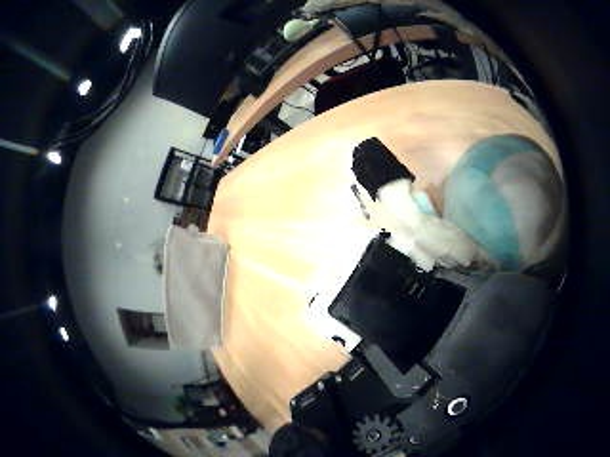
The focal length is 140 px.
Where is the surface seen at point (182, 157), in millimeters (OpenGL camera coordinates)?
(-2145, 1202, -1921)

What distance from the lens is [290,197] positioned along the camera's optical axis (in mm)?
218

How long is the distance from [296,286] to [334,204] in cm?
11.0

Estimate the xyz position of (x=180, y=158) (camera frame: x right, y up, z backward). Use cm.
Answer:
(-216.8, 116.2, -190.4)

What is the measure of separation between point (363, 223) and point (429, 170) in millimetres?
80

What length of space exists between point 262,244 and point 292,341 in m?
0.16

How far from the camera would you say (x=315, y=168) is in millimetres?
193

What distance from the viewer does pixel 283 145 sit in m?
0.27

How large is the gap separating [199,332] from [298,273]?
1.214 feet

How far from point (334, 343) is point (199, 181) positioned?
295.4 centimetres

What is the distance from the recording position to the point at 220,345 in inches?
12.29

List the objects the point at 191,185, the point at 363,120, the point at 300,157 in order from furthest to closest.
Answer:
1. the point at 191,185
2. the point at 300,157
3. the point at 363,120

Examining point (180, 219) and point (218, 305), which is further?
point (180, 219)

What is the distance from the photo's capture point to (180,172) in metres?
1.95

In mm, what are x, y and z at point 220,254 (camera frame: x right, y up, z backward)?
(-208, -74, -330)

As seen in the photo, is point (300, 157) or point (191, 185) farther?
point (191, 185)

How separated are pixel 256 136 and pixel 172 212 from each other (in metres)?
1.87

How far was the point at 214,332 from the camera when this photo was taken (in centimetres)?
30.4

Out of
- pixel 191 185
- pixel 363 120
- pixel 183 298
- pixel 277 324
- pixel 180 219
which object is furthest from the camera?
pixel 191 185

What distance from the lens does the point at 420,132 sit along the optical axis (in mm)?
101

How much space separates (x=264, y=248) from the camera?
0.24 m

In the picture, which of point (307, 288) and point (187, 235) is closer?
point (307, 288)

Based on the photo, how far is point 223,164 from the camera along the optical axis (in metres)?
2.28
